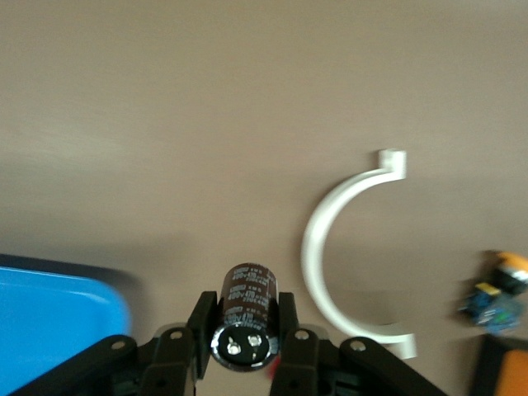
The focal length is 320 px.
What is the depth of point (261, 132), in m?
0.287
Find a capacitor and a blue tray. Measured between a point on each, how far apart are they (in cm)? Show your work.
Capacitor: at (244, 342), depth ≈ 13.2 cm
Blue tray: at (54, 315), depth ≈ 28.1 cm
Gap in the image plane ≈ 18.4 cm
Depth gap = 28.1 - 13.2 = 14.9 cm
Total distance = sqrt(gap in the image plane^2 + depth gap^2) = sqrt(18.4^2 + 14.9^2) = 23.7 cm
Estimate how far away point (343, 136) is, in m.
0.295
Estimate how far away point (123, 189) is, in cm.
27.9
